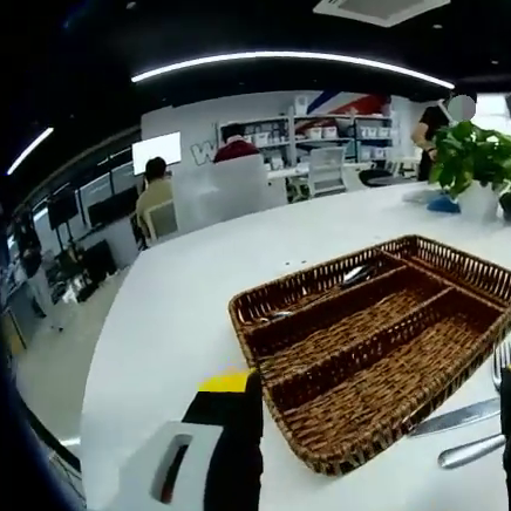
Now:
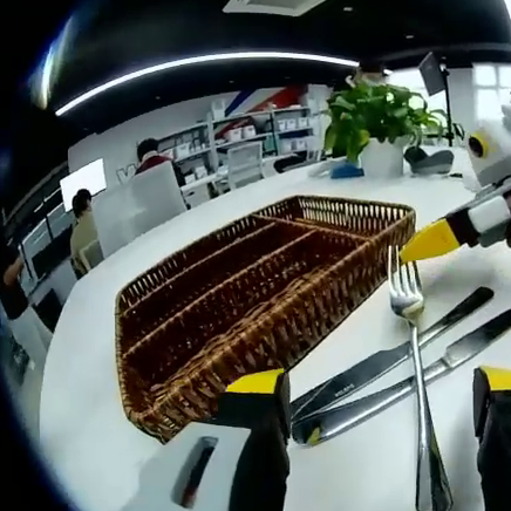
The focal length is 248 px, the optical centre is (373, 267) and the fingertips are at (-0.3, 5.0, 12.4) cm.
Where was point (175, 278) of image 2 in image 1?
[311, 306]
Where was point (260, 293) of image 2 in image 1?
[402, 338]
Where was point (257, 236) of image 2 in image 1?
[388, 276]
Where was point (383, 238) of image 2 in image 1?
out of view
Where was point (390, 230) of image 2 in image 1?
out of view
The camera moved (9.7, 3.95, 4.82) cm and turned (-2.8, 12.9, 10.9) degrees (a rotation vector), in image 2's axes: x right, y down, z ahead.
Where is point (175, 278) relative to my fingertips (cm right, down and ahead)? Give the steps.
In image 1: (311, 306)
Lens distortion: too large to triangulate
Depth by eye ≈ 21.0 cm
Right of the camera ≈ -22.0 cm
Down from the camera ≈ 1.2 cm
Offset = (right, down, depth) - fingertips = (-22.0, 1.2, 21.0) - (-0.3, 5.0, 12.4) = (-21.7, -3.8, 8.6) cm
Between the fingers? no
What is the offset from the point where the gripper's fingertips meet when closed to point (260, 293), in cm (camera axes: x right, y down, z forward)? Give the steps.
In image 1: (402, 338)
Lens distortion: too large to triangulate
Depth by eye ≈ 22.7 cm
Right of the camera ≈ -11.1 cm
Down from the camera ≈ 2.6 cm
Offset = (right, down, depth) - fingertips = (-11.1, 2.6, 22.7) - (-0.3, 5.0, 12.4) = (-10.8, -2.4, 10.3) cm
Between the fingers? no
